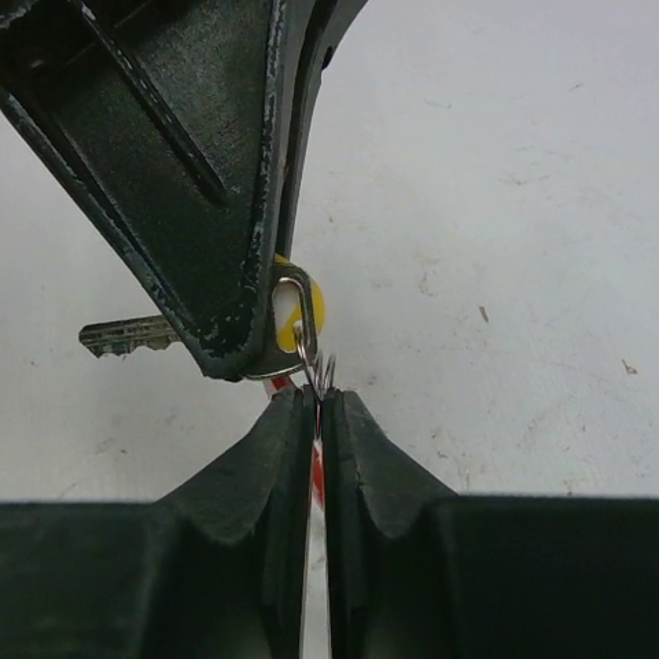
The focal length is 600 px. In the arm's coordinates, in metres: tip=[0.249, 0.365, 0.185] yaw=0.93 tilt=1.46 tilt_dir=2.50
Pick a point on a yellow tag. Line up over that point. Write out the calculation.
Yellow tag: pixel (319, 305)
Where the gripper would land: (317, 401)
Offset right in the image ≈ 0.000 m
Offset up in the image ≈ 0.010 m
Image right, in the arm's axes = (cos(yaw), sin(yaw)) = (cos(0.93), sin(0.93)) = (0.598, 0.802)
Image up, in the arm's axes = (-sin(yaw), cos(yaw)) = (-0.802, 0.598)
Move = offset right × image right + offset up × image up = 0.000 × (0.598, 0.802) + 0.010 × (-0.802, 0.598) = (-0.008, 0.006) m
New position = tip + move = (0.249, 0.365) + (-0.008, 0.006) = (0.241, 0.371) m
Length of the move = √((-0.008)² + 0.006²) = 0.010 m
Already lined up (within 0.02 m)? 0.010 < 0.02, so yes
